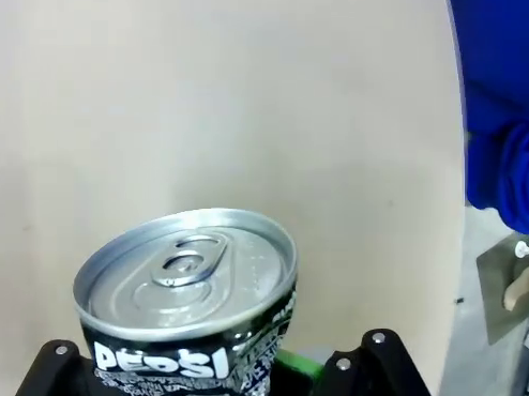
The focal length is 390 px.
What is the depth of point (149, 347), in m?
0.080
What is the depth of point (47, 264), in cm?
18.1
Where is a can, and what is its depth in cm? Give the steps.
Position in the image: (185, 301)
Opposite edges: (81, 324), (287, 324)
Span in the image = 287 − 81 = 206 px
Actual span ≈ 5.0 cm
Distance = focal length × actual span / span in the image = 390 × 5.0 / 206 = 9.5 cm
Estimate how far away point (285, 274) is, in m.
0.092
